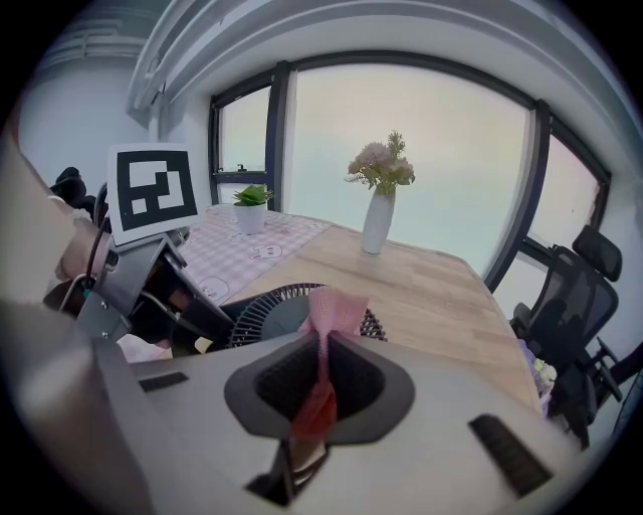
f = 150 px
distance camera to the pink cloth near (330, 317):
11 centimeters
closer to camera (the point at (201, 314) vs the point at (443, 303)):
the point at (201, 314)
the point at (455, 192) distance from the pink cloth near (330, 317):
103 centimeters
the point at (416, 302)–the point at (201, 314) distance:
34 centimeters
